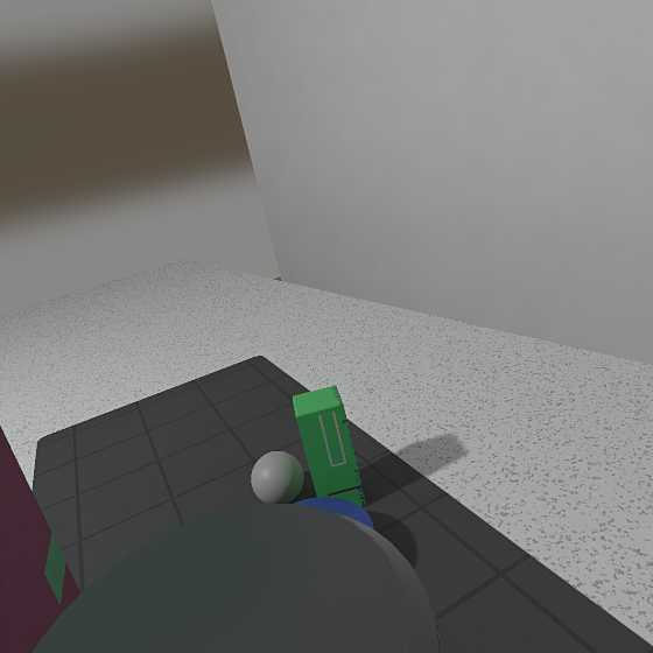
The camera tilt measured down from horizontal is 19 deg.
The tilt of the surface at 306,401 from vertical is 90 deg.
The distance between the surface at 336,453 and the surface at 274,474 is 1.5 inches.
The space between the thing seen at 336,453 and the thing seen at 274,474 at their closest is 0.2 inches.
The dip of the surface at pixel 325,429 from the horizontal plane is 90 deg.
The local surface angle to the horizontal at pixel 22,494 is 90 deg.
